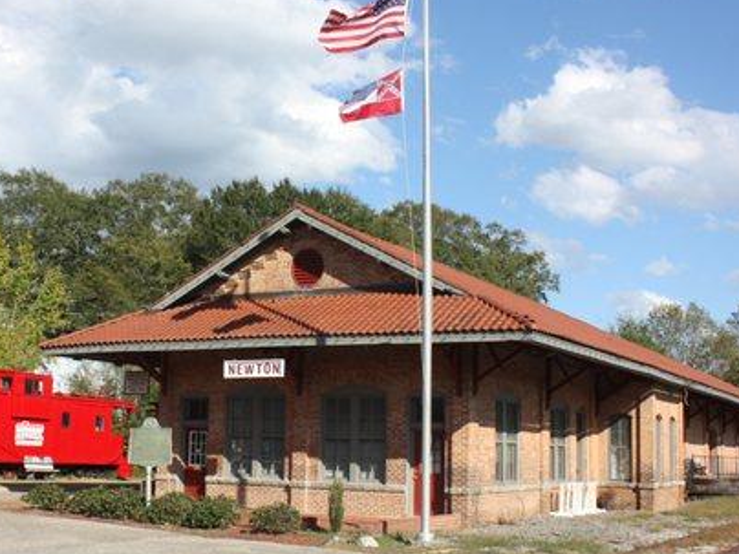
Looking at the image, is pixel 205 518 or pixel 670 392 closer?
pixel 205 518

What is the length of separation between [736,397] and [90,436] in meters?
21.8

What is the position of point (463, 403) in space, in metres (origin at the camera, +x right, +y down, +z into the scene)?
(1.81, 2.43, 20.87)

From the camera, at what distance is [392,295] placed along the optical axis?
22.8 m

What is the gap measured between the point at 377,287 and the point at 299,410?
3200 mm

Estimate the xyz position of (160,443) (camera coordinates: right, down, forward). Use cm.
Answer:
(-394, 314, 2003)

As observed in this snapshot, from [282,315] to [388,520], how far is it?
201 inches

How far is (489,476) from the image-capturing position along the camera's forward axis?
21538 mm

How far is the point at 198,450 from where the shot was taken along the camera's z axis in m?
24.3

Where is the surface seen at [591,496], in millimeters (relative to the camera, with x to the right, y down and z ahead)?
(5587, 5535, 27482)

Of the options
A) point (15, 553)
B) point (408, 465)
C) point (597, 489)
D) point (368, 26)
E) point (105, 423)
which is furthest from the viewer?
point (105, 423)

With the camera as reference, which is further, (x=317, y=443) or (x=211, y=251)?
(x=211, y=251)

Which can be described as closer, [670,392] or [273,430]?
[273,430]

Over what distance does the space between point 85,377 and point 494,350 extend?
32.4 m

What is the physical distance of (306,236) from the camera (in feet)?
79.9

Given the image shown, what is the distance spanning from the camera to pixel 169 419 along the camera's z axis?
24.5 metres

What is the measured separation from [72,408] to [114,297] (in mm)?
36718

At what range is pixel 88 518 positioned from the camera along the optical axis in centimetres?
1986

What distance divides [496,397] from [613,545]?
4783 mm

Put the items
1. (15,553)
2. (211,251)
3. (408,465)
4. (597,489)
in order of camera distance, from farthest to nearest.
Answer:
1. (211,251)
2. (597,489)
3. (408,465)
4. (15,553)

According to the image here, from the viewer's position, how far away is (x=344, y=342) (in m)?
20.2

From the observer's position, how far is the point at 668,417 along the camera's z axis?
30.9 m

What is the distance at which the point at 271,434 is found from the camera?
901 inches
